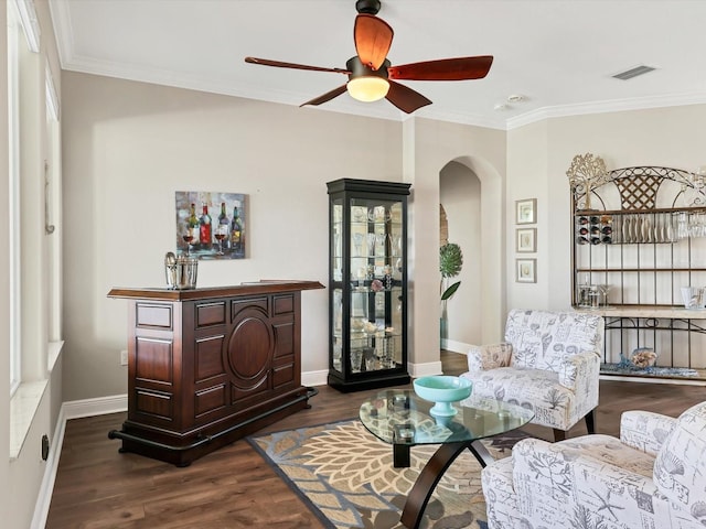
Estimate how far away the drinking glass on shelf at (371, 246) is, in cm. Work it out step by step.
Edges: (371, 233), (371, 256)
Real span ≈ 23.4 cm
Span in pixels = 256 - 233 = 23 px
Focal length ≈ 510 px
Distance = focal length × real span / span in pixels = 510 × 23.4 / 23 = 518.9 cm
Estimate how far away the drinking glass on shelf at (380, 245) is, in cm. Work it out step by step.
Edges: (380, 234), (379, 256)
Real span ≈ 22.9 cm
Span in pixels = √((380 - 379)² + (256 - 234)²) = 22 px
Distance = focal length × real span / span in pixels = 510 × 22.9 / 22 = 530.9 cm
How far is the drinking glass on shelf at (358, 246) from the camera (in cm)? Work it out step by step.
Edges: (358, 232), (357, 257)
Real span ≈ 23.9 cm
Span in pixels = √((358 - 357)² + (257 - 232)²) = 25 px
Distance = focal length × real span / span in pixels = 510 × 23.9 / 25 = 487.6 cm
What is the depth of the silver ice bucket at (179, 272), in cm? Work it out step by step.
Edges: (181, 253), (181, 289)
Real span ≈ 22.5 cm
Span in pixels = 289 - 253 = 36 px
Distance = focal length × real span / span in pixels = 510 × 22.5 / 36 = 318.8 cm
